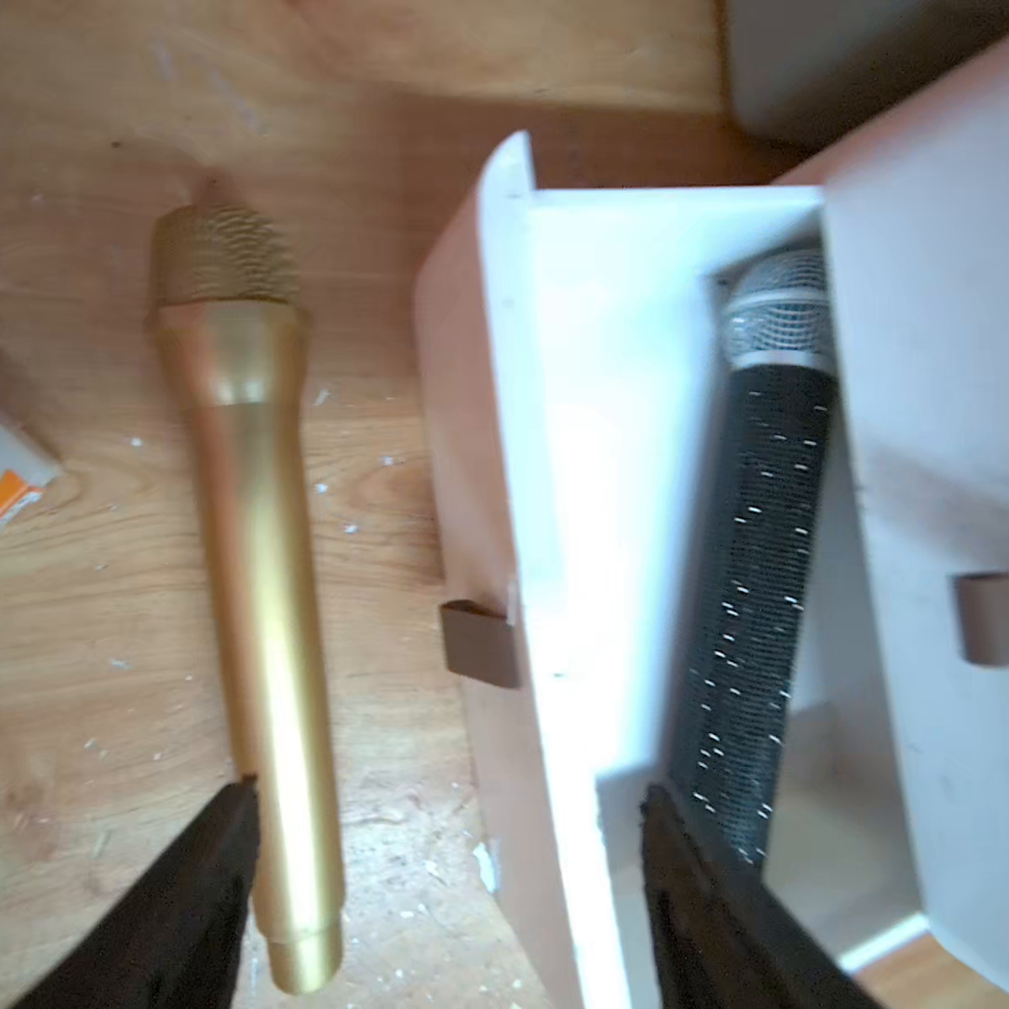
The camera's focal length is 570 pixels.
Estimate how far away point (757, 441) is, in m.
0.218
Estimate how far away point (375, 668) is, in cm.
21.7
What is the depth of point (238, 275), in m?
0.164
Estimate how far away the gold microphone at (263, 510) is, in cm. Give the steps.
Actual size ≈ 22.6 cm
Opposite edges: (212, 206), (340, 959)
Apparent size = √((340 - 212)² + (959 - 206)²) = 764 px
Distance = focal length · actual size / apparent size = 570 · 22.6 / 764 = 16.9 cm
